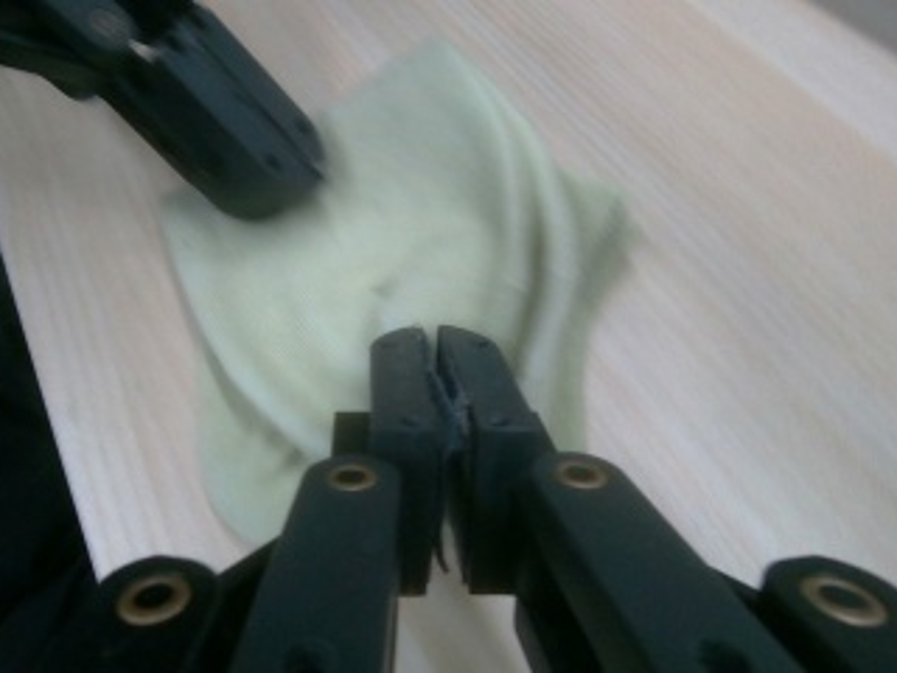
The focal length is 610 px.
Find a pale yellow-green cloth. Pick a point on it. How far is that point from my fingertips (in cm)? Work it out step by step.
Where the fingertips would meet: pixel (419, 371), depth ≈ 11.2 cm
Pale yellow-green cloth: pixel (449, 234), depth ≈ 12.1 cm
Forward = object depth − fingertip depth = 12.1 − 11.2 = 0.9 cm
Right of the fingertips ≈ 0.7 cm
Down from the fingertips ≈ -2.7 cm
Total distance = √(forward² + right² + down²) = √(0.9² + 0.7² + (-2.7)²) = 2.9 cm
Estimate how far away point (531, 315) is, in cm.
11.4
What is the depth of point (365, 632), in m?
0.047
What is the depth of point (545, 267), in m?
0.122
